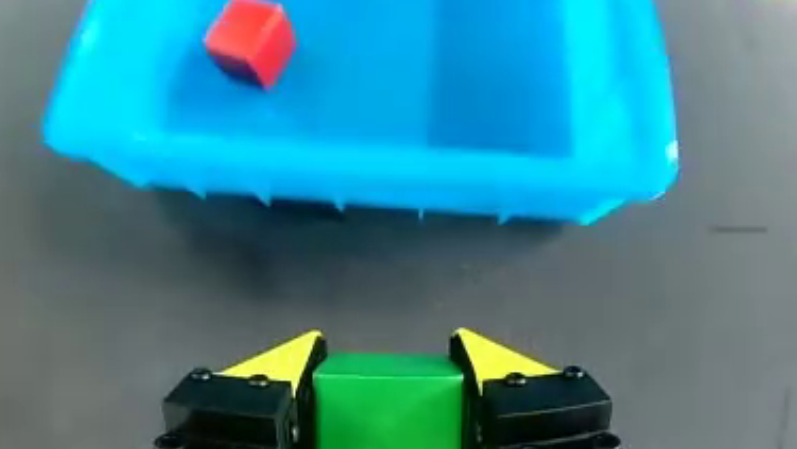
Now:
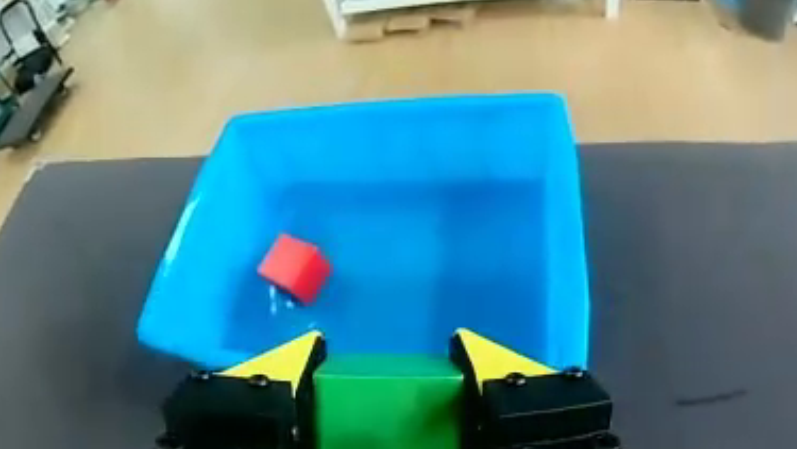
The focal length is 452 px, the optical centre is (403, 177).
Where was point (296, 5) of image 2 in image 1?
out of view
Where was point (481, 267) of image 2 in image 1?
[481, 43]
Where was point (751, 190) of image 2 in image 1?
[755, 26]
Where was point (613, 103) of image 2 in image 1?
out of view
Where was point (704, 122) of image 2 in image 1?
out of view
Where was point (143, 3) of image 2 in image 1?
out of view
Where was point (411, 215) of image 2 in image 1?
out of view
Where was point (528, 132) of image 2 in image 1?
out of view
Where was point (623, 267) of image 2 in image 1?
hidden
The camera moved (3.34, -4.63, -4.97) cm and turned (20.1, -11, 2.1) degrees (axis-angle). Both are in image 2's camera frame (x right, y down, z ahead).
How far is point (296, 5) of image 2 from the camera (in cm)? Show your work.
Match in image 1: out of view, so can't triangulate
Depth by eye ≈ 207.6 cm
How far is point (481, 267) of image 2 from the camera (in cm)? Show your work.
Match in image 1: (481, 43)
Lens distortion: small
Corrected for the turn = (481, 43) rotated by (-20.1, 11, -2.1) degrees = (568, 199)
Shift in x = 568 - 481 = 87 px
Pixels from centre = 568 - 403 = 165 px
Depth = (focal length · move right - pixels from centre · move ahead) / shift = (452 · 3.34 - 165 · (-4.97)) / 87 = (1509.68 - (-820.05)) / 87 = 2329.73 / 87 = 26.8 cm
